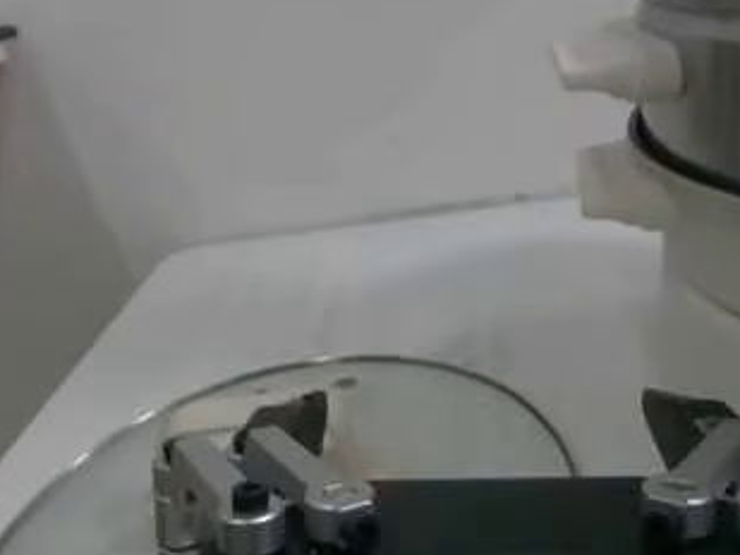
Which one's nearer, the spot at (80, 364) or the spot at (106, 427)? spot at (106, 427)
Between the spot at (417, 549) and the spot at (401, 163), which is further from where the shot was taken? spot at (401, 163)
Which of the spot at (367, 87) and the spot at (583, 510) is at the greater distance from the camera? spot at (367, 87)
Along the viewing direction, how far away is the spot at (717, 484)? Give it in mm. 157
